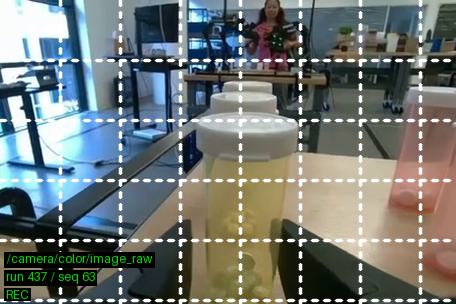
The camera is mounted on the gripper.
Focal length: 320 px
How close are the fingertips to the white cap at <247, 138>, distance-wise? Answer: 4.2 centimetres
